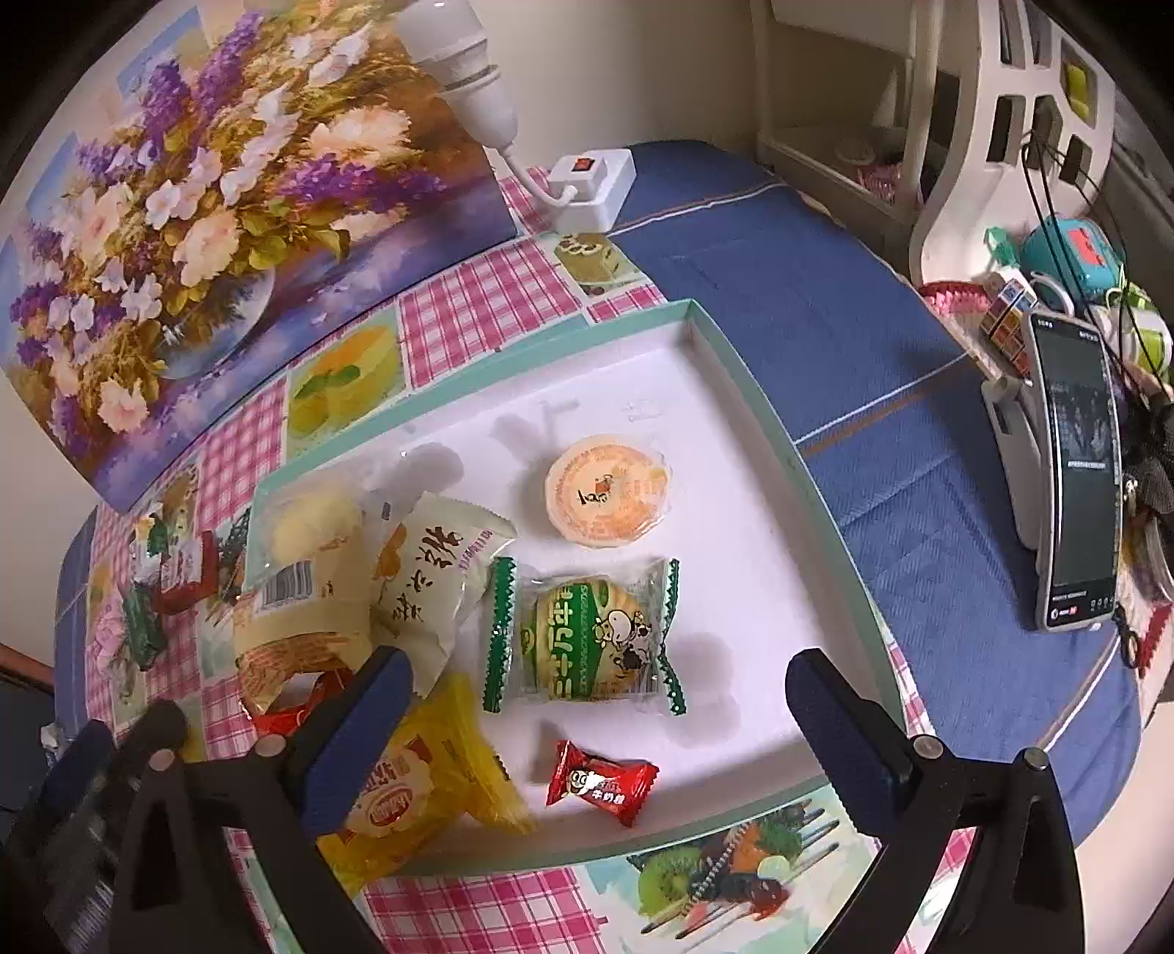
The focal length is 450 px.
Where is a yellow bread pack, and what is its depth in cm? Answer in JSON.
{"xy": [419, 793], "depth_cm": 13.5}
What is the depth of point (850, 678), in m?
0.163
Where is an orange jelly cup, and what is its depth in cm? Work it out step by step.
Location: (610, 489)
Endpoints: (548, 473), (662, 513)
Size in pixels = sqrt((662 - 548)^2 + (513 - 473)^2) = 121 px
Physical size: about 4.9 cm
Depth = focal length * physical size / size in pixels = 450 * 4.9 / 121 = 18.2 cm
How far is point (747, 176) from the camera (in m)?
0.321
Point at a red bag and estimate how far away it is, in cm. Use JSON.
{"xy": [294, 709], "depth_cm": 17.2}
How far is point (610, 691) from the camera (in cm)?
16.3
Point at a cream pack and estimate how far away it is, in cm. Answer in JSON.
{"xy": [434, 580], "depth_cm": 19.5}
